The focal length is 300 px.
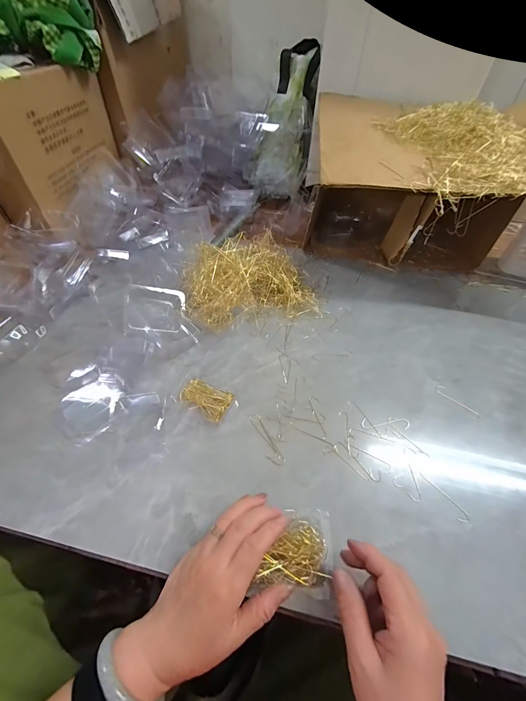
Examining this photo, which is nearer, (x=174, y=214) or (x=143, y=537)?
(x=143, y=537)

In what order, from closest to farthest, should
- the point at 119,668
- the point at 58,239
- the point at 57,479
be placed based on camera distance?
the point at 119,668 < the point at 57,479 < the point at 58,239

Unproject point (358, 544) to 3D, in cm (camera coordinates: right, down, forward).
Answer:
(8.5, 17.2, 26.8)

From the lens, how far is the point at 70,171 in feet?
1.80

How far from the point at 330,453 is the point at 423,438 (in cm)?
12.6

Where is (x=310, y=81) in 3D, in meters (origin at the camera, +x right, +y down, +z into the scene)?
(0.112, -0.630, 0.707)

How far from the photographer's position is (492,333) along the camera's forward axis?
1.704 ft

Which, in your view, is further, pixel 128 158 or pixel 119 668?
pixel 128 158

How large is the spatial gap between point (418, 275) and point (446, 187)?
0.20 metres

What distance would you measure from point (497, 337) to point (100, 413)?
634 millimetres

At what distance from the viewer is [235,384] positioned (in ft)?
1.43

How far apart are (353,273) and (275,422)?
0.38 metres

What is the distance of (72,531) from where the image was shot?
0.31 metres

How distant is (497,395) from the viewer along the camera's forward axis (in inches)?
17.40

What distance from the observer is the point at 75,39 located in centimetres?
49.3

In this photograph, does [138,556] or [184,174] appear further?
[184,174]

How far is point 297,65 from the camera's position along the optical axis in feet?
2.27

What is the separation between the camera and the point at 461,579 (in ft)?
0.97

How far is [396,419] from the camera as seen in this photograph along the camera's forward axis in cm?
40.5

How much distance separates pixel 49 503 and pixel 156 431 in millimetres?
129

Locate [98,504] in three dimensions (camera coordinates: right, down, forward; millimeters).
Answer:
(-178, 167, 328)

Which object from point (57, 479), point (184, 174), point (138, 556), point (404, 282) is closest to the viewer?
point (138, 556)

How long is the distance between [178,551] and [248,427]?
15.2 cm
